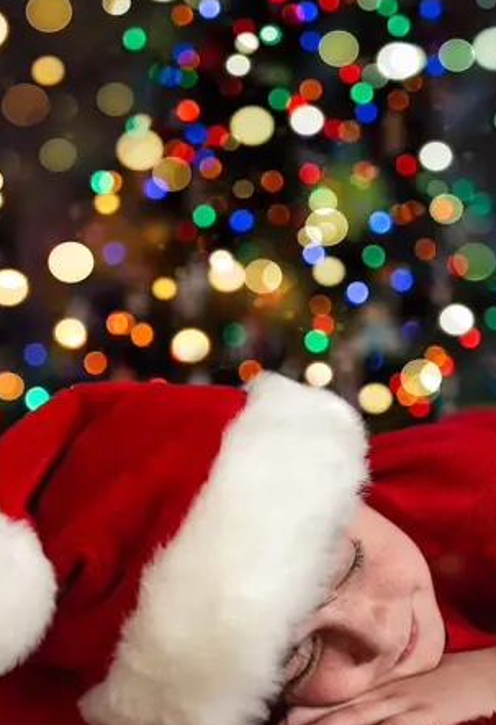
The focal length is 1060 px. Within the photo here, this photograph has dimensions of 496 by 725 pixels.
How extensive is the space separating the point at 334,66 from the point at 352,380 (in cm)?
40

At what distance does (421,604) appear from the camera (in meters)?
0.81

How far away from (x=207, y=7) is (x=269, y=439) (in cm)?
81

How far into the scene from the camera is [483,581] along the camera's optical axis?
2.99 feet

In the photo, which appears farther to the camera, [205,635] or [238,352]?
[238,352]

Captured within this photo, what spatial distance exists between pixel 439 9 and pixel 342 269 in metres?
0.35

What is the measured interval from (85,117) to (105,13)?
15cm

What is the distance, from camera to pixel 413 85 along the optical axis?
140cm

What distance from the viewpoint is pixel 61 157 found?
158 centimetres

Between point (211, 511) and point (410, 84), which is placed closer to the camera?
point (211, 511)

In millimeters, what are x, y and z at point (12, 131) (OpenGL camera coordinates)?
(-359, 351, -1632)

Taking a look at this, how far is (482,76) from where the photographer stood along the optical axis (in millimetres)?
1374

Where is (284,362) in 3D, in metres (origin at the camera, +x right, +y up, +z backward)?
(0.05, 0.00, -1.41)

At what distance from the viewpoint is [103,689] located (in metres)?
0.73

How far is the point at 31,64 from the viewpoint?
1602 millimetres

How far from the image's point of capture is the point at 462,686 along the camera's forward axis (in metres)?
0.79

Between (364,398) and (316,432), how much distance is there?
0.61m

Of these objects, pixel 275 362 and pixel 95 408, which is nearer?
pixel 95 408

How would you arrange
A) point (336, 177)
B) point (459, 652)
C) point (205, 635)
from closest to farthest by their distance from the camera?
point (205, 635) → point (459, 652) → point (336, 177)

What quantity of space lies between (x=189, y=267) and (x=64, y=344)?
224mm

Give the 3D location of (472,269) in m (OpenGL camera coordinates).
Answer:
(0.29, 0.12, -1.40)

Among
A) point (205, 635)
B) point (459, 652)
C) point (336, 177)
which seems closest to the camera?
point (205, 635)

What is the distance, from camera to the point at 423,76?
4.57ft
